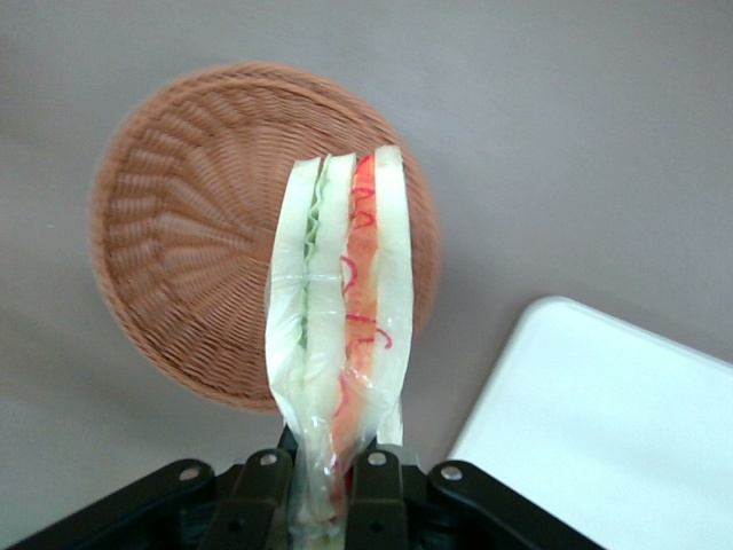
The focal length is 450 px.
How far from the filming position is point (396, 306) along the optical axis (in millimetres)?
141

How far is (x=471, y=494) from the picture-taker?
100 millimetres

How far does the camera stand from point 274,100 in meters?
0.348

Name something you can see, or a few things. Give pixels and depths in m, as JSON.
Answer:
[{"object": "sandwich", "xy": [340, 334], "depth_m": 0.137}]

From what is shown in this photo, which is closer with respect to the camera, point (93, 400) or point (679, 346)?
point (679, 346)

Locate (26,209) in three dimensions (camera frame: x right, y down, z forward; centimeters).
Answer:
(-32.7, -6.9, 42.1)

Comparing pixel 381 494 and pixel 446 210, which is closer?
pixel 381 494

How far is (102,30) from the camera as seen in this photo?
0.377 meters

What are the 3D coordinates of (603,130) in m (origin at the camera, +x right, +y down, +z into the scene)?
(0.200, -0.129, 0.378)

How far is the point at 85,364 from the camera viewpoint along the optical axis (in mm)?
461

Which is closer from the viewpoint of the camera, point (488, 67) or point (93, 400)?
point (488, 67)

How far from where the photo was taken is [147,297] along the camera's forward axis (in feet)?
1.324

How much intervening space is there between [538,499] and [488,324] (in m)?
0.209

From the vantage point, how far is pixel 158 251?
1.354ft

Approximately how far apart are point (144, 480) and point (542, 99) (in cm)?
39.1

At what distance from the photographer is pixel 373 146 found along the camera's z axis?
347 mm

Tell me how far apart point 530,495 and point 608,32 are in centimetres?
44.7

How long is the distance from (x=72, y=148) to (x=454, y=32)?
354 millimetres
